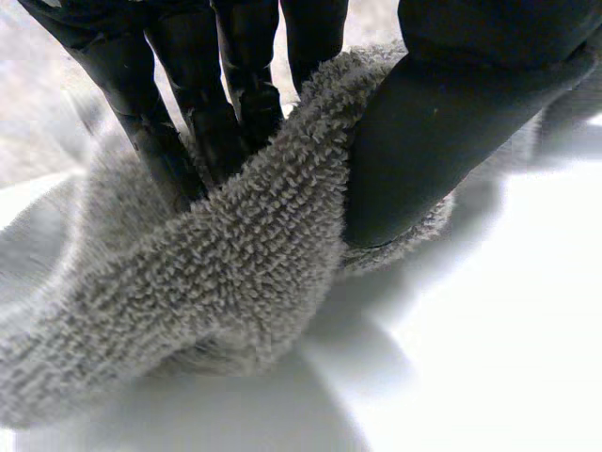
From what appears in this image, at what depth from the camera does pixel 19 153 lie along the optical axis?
0.575m

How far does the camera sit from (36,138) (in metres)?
0.579

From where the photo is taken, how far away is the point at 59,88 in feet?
1.877

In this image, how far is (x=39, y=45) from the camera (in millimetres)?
545

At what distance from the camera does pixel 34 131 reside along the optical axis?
57.5cm

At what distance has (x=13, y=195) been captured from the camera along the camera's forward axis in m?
0.526

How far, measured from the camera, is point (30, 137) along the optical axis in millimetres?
575

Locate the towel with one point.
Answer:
(217, 282)
